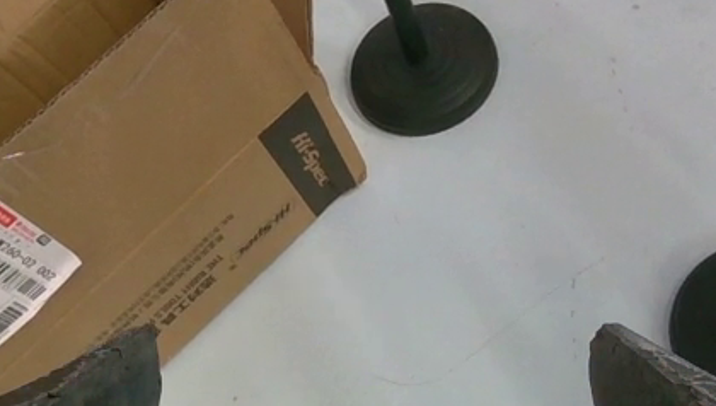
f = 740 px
[request] Is pixel (249, 365) or pixel (150, 154) the nearer one? Format: JSON
[reply] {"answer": "pixel (150, 154)"}
[request] Let me know the depth of pixel (195, 400). Use inches. Format: JSON
[reply] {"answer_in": 19.2}
[request] For this image, is pixel (498, 67) less than 9.2 inches away from the camera? Format: JSON
[reply] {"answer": false}
[request] Looking at this photo, what's the depth of pixel (69, 371), in inches? Format: JSON
[reply] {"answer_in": 4.5}
[request] How far away from the viewer does pixel (699, 295) sit, in inches? Format: JSON
[reply] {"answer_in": 16.1}
